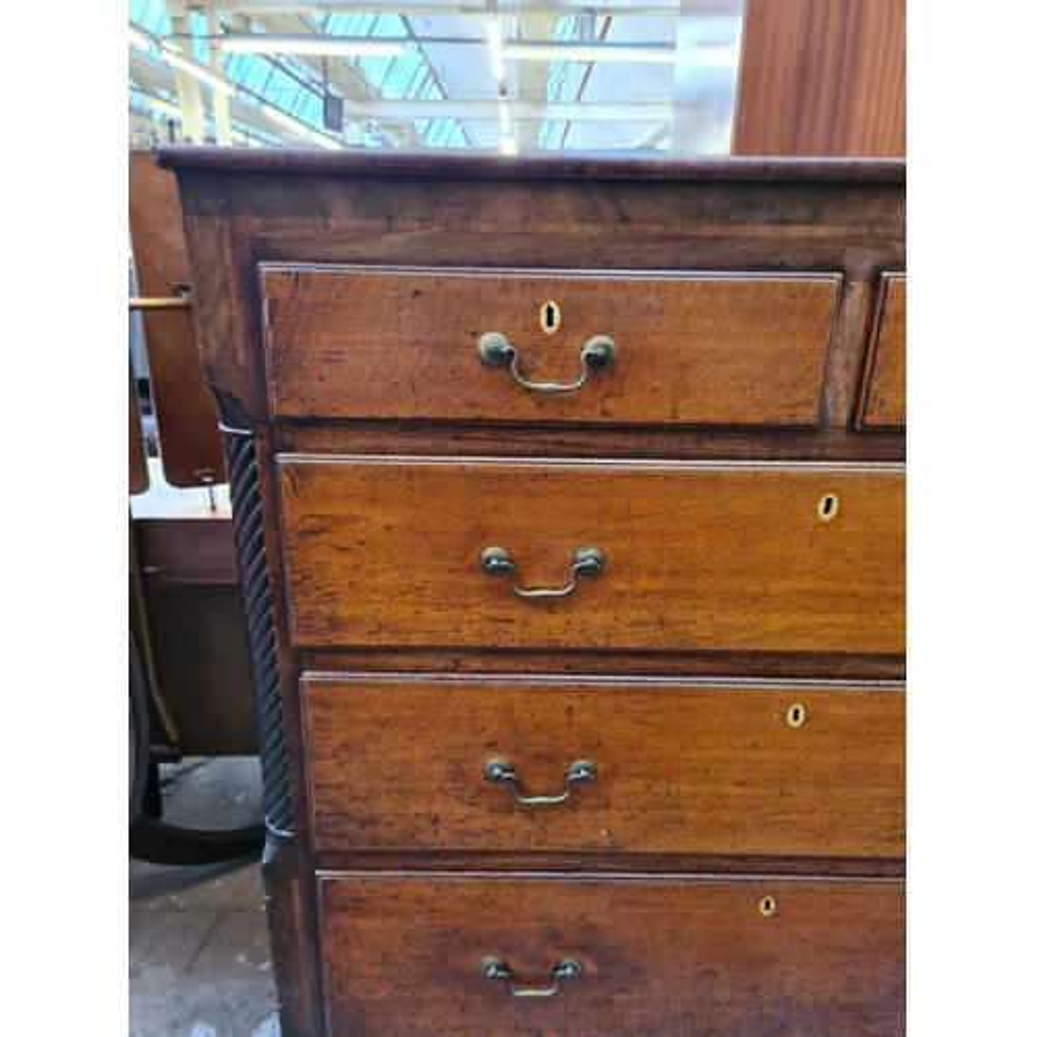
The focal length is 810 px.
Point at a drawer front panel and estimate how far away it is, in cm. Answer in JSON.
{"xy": [639, 531], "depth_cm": 77.3}
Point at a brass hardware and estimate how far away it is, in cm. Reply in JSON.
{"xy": [507, 353], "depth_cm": 71.8}
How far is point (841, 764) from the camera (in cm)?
83.8
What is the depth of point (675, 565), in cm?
78.4
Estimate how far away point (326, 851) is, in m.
0.867
